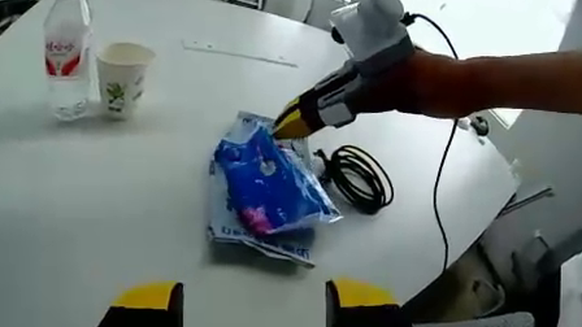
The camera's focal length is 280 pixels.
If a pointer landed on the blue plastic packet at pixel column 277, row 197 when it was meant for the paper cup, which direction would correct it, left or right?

left

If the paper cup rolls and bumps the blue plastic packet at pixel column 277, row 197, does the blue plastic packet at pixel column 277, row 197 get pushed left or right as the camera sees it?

right

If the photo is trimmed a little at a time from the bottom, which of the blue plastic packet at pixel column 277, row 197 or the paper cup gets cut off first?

the blue plastic packet

